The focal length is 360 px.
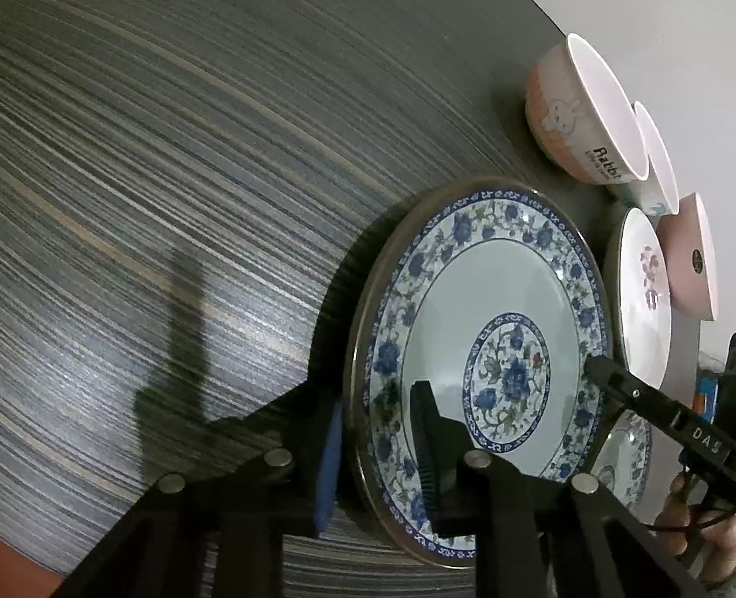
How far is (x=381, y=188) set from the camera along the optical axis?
0.169 metres

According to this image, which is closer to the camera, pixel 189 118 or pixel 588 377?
pixel 189 118

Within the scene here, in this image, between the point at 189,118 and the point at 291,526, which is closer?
the point at 291,526

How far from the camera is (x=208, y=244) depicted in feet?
0.416

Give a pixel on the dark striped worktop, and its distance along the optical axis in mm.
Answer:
(153, 156), 118 mm

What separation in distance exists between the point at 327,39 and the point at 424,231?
127 mm

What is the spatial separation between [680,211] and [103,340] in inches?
19.44

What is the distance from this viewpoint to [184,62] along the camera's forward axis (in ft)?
0.410

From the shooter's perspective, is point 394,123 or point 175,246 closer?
point 175,246

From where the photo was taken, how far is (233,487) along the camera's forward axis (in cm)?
7.2

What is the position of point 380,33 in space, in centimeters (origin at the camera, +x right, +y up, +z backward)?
(0.7, 16.9, -18.1)

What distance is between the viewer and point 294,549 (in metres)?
0.130

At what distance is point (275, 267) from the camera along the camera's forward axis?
0.140 metres

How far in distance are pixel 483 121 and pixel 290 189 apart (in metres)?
0.155

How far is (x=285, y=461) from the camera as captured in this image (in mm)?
80

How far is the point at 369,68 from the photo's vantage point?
0.570ft

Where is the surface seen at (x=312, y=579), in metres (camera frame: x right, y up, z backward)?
(-0.028, -0.136, -0.132)

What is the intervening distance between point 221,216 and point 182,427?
3.25 inches
